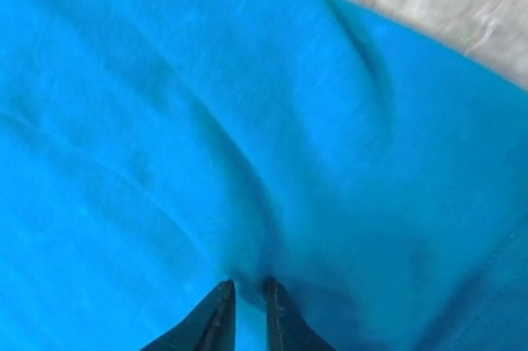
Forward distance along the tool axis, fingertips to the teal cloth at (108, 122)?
Still 2.9 centimetres.
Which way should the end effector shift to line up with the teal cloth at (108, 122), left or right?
Left, as far as I can tell.
